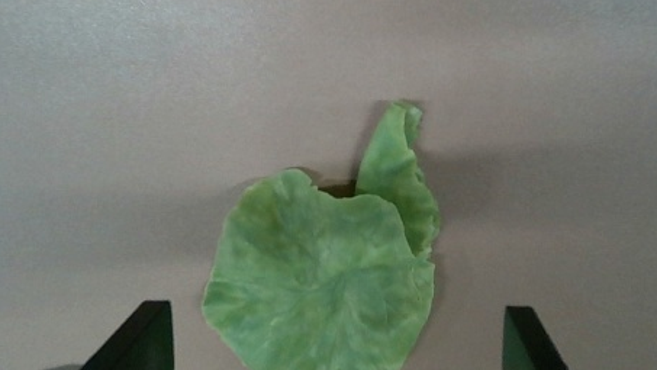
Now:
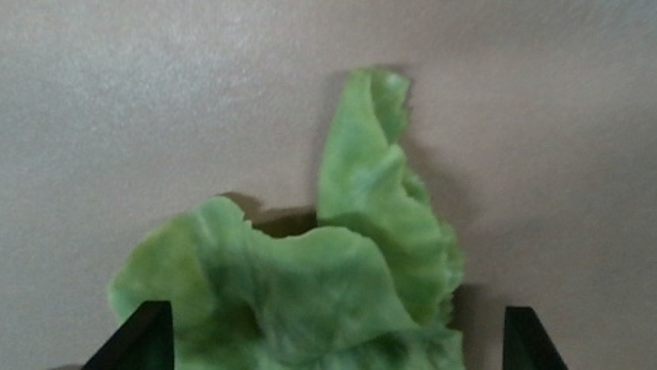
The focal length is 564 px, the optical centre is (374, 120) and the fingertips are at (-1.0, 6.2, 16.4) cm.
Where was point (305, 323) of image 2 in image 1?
[344, 250]
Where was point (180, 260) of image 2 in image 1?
[267, 206]
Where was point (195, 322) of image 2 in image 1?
[272, 245]
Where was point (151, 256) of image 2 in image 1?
[251, 202]
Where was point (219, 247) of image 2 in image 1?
[291, 200]
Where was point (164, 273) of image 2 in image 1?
[258, 213]
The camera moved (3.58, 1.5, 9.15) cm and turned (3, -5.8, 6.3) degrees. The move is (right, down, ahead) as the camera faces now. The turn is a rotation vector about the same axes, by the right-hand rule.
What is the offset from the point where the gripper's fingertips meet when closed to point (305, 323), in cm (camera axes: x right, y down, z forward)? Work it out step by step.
Same point in image 1: (344, 250)
Lens distortion: small
Without the rotation = (344, 250) rotated by (-3, 5.8, -6.3) degrees = (417, 281)
Disparity in x = 417 - 305 = 112 px
Pixels from centre = 417 - 374 = 43 px
Depth = (focal length · move right - pixels from centre · move ahead) / disparity = (564 · 3.58 - 43 · 9.15) / 112 = (2019.12 - 393.45) / 112 = 1625.67 / 112 = 14.5 cm
Right of the camera = (x - centre x) · depth / focal length = (305 - 374) · 14.5 / 564 = -1.8 cm
Down from the camera = (y - centre y) · depth / focal length = (323 - 120) · 14.5 / 564 = 5.2 cm
Offset = (right, down, depth) - fingertips = (-1.8, 5.2, 14.5) - (-1.0, 6.2, 16.4) = (-0.8, -1.0, -1.9) cm
Between the fingers? maybe
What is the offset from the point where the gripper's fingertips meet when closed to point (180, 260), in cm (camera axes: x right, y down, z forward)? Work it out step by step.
Same point in image 1: (267, 206)
Lens distortion: small
Without the rotation = (267, 206) rotated by (-3, 5.8, -6.3) degrees = (336, 243)
Disparity in x = 336 - 180 = 156 px
Pixels from centre = 336 - 374 = -38 px
Depth = (focal length · move right - pixels from centre · move ahead) / disparity = (564 · 3.58 - (-38) · 9.15) / 156 = (2019.12 - (-347.7)) / 156 = 2366.82 / 156 = 15.2 cm
Right of the camera = (x - centre x) · depth / focal length = (180 - 374) · 15.2 / 564 = -5.2 cm
Down from the camera = (y - centre y) · depth / focal length = (260 - 120) · 15.2 / 564 = 3.8 cm
Offset = (right, down, depth) - fingertips = (-5.2, 3.8, 15.2) - (-1.0, 6.2, 16.4) = (-4.2, -2.4, -1.2) cm
Between the fingers? no
